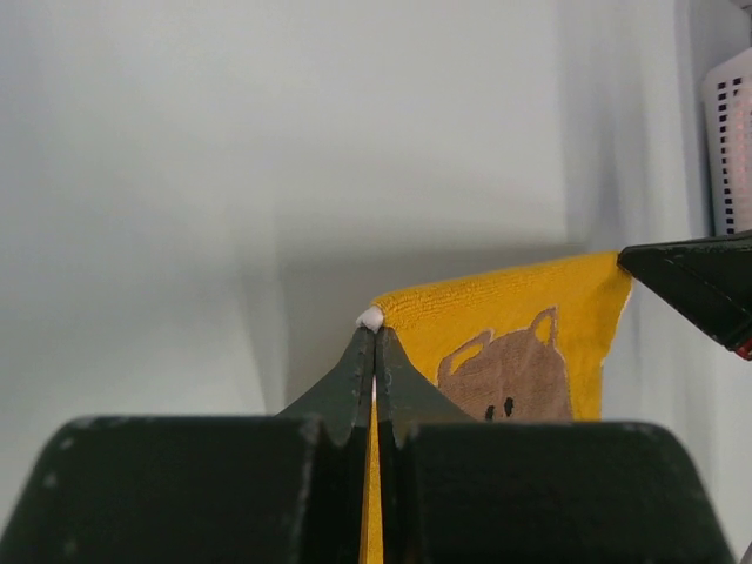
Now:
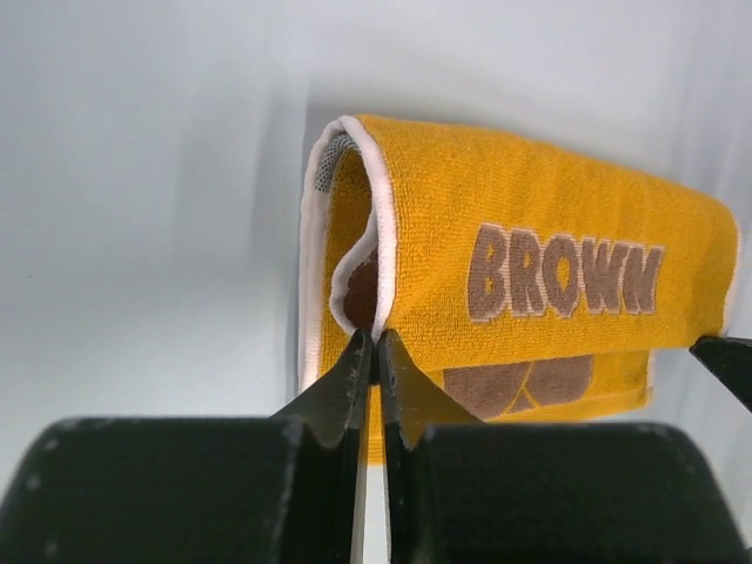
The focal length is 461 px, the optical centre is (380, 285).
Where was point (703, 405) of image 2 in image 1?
hidden
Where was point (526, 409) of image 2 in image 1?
out of view
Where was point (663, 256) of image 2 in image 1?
hidden
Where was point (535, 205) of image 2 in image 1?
hidden
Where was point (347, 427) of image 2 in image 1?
on the gripper
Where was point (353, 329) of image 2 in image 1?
moved
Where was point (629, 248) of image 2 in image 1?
hidden
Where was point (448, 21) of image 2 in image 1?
hidden
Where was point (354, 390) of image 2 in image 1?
on the gripper
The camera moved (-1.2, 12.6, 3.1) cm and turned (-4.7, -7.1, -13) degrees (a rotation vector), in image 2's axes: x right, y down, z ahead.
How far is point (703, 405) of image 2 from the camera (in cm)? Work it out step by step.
Same point in image 1: hidden, so can't triangulate
Depth by eye ≈ 37.7 cm
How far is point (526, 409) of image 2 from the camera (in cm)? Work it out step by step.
Same point in image 1: out of view, so can't triangulate
Depth by eye ≈ 23.8 cm
